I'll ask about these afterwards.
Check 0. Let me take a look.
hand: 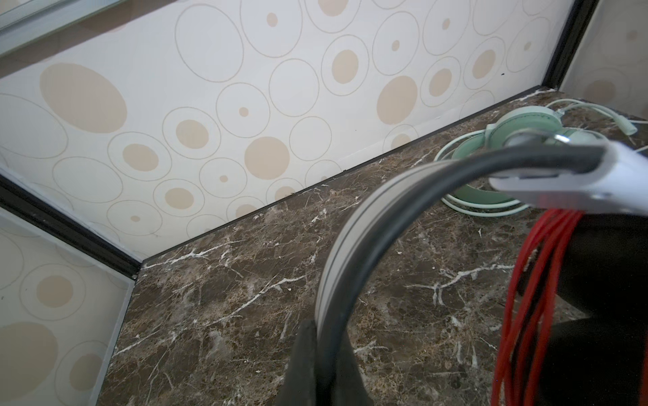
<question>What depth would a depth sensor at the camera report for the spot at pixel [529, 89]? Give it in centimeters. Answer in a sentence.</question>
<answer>It's roughly 61.0 cm from the lens.</answer>
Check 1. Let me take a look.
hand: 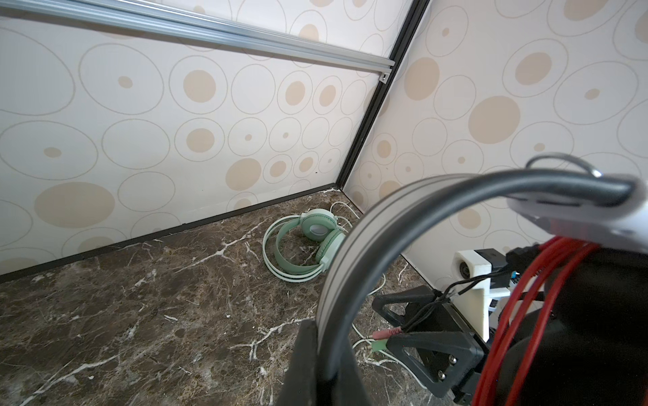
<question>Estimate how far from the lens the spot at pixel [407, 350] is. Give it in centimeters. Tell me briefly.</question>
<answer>Close to 25.7 cm.</answer>
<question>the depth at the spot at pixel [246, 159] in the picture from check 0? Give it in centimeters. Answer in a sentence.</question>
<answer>Its depth is about 52.1 cm.</answer>
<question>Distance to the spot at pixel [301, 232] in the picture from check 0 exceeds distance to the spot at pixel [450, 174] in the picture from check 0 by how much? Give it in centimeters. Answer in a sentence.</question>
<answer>I'd say 42.7 cm.</answer>
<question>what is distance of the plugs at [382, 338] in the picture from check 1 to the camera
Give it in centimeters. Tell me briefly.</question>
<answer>25.1 cm.</answer>
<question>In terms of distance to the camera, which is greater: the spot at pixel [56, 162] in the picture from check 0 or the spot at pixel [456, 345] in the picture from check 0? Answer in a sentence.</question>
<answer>I think the spot at pixel [56, 162] in the picture from check 0.</answer>
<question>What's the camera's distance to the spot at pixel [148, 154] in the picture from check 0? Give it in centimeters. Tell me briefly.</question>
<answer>Somewhere near 45.5 cm.</answer>
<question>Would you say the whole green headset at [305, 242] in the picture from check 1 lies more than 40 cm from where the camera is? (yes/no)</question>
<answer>Yes.</answer>
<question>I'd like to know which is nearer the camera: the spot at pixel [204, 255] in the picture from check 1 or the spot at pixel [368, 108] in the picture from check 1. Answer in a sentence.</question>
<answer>That would be the spot at pixel [204, 255] in the picture from check 1.</answer>
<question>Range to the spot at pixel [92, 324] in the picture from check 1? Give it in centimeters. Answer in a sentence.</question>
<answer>The camera is 39.6 cm from the spot at pixel [92, 324] in the picture from check 1.</answer>
